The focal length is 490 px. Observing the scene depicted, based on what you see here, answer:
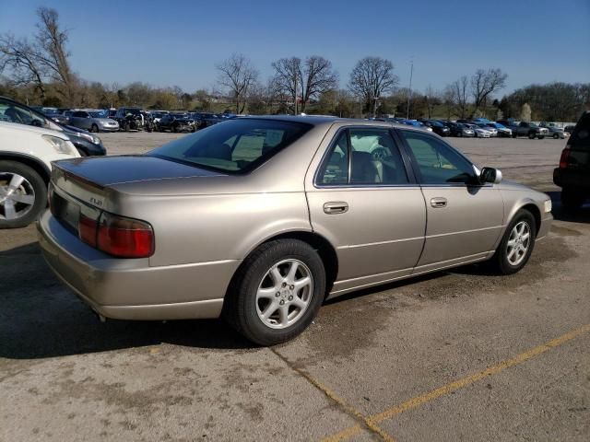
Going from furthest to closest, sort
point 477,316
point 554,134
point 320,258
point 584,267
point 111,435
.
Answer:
point 554,134 > point 584,267 > point 477,316 > point 320,258 > point 111,435

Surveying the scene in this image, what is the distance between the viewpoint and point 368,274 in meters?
3.76

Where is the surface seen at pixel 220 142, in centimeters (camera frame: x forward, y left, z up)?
(379, 57, 60)

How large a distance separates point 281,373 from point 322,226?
983 mm

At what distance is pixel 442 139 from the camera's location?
14.4ft

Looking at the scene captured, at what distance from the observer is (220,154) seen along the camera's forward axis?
3.61 m

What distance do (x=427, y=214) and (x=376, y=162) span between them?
1.98 feet

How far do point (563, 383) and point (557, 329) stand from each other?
3.03 ft

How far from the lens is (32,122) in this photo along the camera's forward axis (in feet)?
26.6

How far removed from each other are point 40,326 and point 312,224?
6.57 feet

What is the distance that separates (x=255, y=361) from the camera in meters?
3.11

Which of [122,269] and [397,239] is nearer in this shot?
[122,269]

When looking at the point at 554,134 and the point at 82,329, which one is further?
the point at 554,134

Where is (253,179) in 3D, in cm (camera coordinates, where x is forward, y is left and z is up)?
(308, 26, 26)

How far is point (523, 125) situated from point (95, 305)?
61224mm

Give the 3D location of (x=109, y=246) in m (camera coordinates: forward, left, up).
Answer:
(2.70, 1.01, -0.14)

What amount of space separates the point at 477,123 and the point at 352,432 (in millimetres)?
64873

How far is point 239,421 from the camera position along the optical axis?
2502 mm

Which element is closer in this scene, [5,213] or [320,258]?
[320,258]

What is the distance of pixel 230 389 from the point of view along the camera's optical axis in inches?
109

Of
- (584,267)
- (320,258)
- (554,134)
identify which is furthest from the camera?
(554,134)

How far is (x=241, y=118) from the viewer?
428 centimetres

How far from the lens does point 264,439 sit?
237cm
